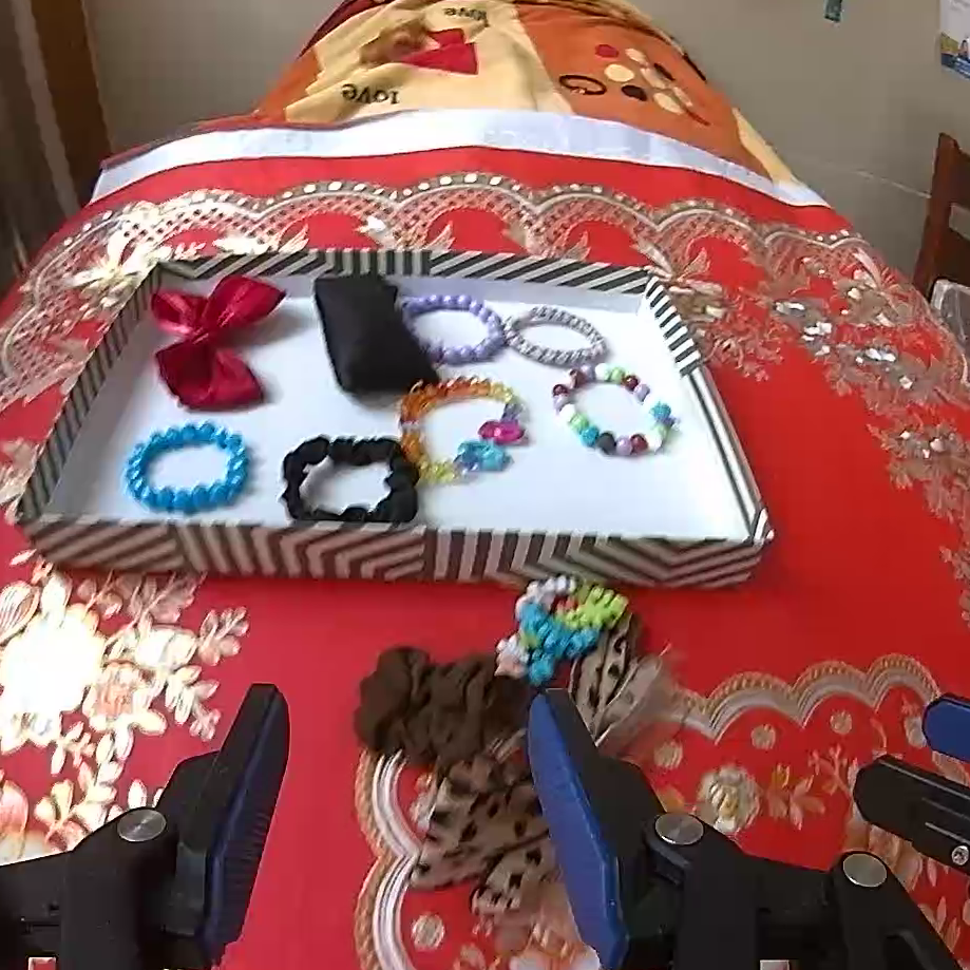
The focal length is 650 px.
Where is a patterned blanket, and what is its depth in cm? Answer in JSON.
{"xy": [520, 62], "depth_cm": 50.9}
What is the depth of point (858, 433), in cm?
34.8
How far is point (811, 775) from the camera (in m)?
0.221
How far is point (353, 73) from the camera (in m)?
0.503
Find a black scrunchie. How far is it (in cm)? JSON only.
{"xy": [348, 481], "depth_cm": 30.9}
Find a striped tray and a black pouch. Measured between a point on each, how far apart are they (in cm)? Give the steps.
Striped tray: pixel (394, 553), depth ≈ 25.8 cm
Black pouch: pixel (364, 347), depth ≈ 32.7 cm
Offset across the image ≈ 10.8 cm
Depth offset = 32.7 − 25.8 = 6.9 cm
Straight-line distance = √(offset across the image² + depth offset²) = √(10.8² + 6.9²) = 12.8 cm
